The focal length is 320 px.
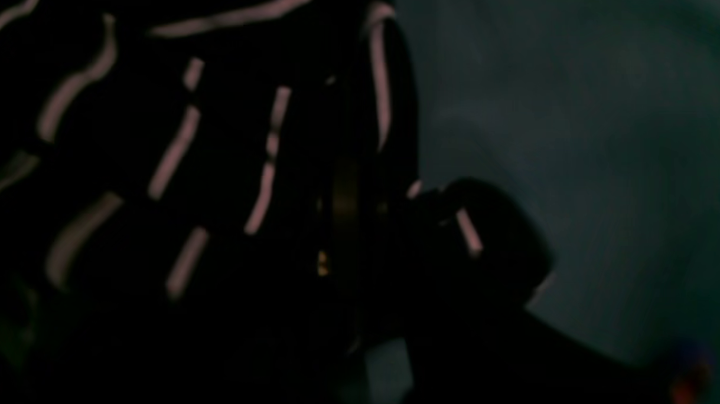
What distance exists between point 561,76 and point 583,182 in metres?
0.044

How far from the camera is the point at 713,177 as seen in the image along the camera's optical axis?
14.5 cm

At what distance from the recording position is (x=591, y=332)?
0.149 meters

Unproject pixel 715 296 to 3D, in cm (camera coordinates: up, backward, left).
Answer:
(-4.8, -16.2, -18.0)

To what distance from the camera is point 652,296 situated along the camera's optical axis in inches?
6.01

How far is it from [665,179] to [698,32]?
61 mm

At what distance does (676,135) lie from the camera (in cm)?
13.7

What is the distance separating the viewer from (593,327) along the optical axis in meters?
0.149

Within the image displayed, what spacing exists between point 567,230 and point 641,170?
0.138 ft

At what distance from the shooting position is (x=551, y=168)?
127 mm

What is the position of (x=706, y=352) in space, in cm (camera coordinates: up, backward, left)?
(-7.9, -16.8, -18.2)

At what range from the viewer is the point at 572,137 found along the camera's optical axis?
0.416ft

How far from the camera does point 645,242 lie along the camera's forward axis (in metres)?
0.145

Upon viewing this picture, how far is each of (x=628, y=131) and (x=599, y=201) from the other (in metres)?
0.030

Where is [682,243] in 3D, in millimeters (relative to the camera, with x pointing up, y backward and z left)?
(-19, -150, -150)

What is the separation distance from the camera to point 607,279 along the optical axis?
14.5cm

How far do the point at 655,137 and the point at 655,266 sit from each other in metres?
0.060

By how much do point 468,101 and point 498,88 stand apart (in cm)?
1.2
